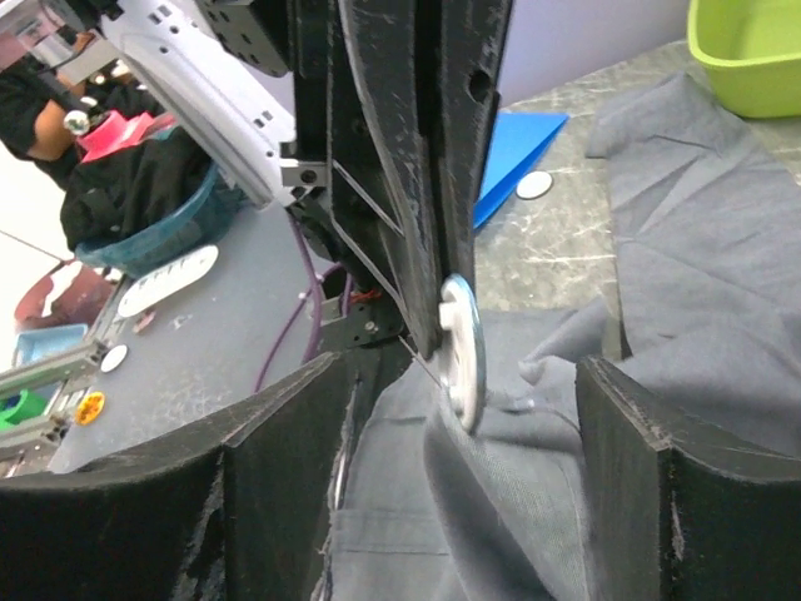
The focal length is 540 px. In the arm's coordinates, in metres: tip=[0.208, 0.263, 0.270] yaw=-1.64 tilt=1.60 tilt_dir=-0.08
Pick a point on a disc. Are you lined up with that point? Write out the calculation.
Disc: pixel (462, 352)
Going straight down, the gripper lands at: (461, 366)
Error right in the picture ~ 0.002 m
Error up in the picture ~ 0.001 m
Picture right, in the arm's axes = (cos(yaw), sin(yaw)) = (cos(-1.64), sin(-1.64)) = (-0.069, -0.998)
Picture up, in the arm's axes = (-sin(yaw), cos(yaw)) = (0.998, -0.069)
Move = error right * picture right + error up * picture up = 0.002 * (-0.069, -0.998) + 0.001 * (0.998, -0.069) = (0.001, -0.002) m
New position = tip + move = (0.208, 0.263) + (0.001, -0.002) = (0.209, 0.261) m
Length of the move = sqrt(0.001**2 + (-0.002)**2) = 0.002 m
Lined up (within 0.02 m)? 0.002 < 0.02, so yes
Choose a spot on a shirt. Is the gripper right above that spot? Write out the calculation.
Shirt: pixel (744, 302)
Going straight down, the gripper lands at: (461, 366)
Error right in the picture ~ 0.120 m
Error up in the picture ~ 0.193 m
Picture right, in the arm's axes = (cos(yaw), sin(yaw)) = (cos(-1.64), sin(-1.64)) = (-0.069, -0.998)
Picture up, in the arm's axes = (-sin(yaw), cos(yaw)) = (0.998, -0.069)
Move = error right * picture right + error up * picture up = 0.120 * (-0.069, -0.998) + 0.193 * (0.998, -0.069) = (0.184, -0.133) m
New position = tip + move = (0.208, 0.263) + (0.184, -0.133) = (0.392, 0.130) m
Length of the move = sqrt(0.184**2 + (-0.133)**2) = 0.227 m
Lined up (within 0.02 m)? 0.227 >= 0.02, so no
